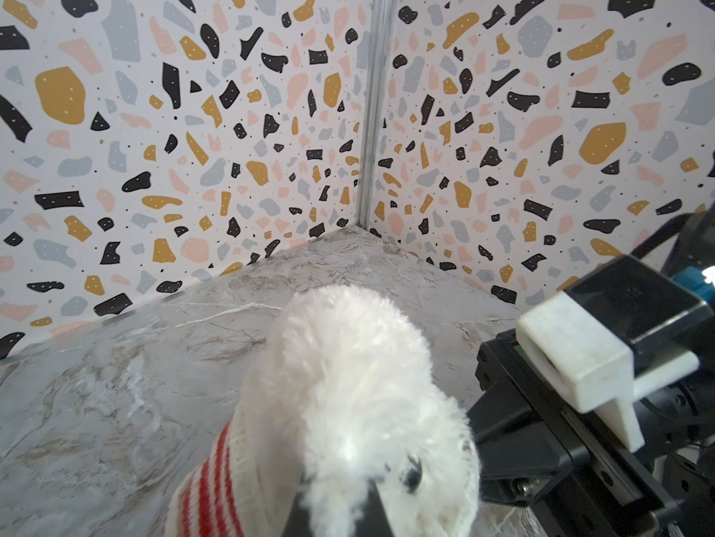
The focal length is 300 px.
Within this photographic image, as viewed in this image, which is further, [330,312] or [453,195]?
[453,195]

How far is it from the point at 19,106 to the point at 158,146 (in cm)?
16.5

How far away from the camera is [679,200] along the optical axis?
530mm

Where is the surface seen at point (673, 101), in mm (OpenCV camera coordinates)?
(475, -235, 511)

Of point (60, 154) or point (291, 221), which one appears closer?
point (60, 154)

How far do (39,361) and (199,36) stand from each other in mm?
546

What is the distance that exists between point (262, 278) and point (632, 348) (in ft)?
2.043

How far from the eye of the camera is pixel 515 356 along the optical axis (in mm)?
187

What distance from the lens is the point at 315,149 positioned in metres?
0.744

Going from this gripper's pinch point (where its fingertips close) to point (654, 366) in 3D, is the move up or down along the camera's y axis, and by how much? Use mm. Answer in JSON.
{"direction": "up", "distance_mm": 22}

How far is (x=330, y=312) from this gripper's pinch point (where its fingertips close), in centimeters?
4.3

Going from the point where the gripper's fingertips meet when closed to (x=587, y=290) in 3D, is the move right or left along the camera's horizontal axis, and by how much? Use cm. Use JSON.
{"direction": "right", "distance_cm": 9.9}

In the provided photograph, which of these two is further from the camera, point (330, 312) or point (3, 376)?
point (3, 376)

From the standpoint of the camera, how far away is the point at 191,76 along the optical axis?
0.502 m

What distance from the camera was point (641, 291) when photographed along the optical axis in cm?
11.9

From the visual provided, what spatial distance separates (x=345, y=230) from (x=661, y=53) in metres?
0.651

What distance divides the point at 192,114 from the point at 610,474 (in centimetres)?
65.5

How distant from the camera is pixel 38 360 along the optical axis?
423 millimetres

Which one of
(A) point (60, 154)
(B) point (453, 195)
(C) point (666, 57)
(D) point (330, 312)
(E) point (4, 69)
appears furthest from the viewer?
(B) point (453, 195)

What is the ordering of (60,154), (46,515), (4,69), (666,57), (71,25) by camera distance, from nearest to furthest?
1. (46,515)
2. (4,69)
3. (71,25)
4. (60,154)
5. (666,57)

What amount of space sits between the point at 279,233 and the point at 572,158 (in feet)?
2.052

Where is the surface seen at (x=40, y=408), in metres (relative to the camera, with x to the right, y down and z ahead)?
(-0.428, 0.176, 0.366)

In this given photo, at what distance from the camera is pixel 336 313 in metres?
0.106

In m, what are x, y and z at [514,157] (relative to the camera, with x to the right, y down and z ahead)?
(0.321, -0.211, 0.662)

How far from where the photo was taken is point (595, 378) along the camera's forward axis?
112 mm

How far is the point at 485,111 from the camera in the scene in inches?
26.54

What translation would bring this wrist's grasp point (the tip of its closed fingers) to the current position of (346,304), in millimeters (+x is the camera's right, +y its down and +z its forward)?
(4, -42, 19)
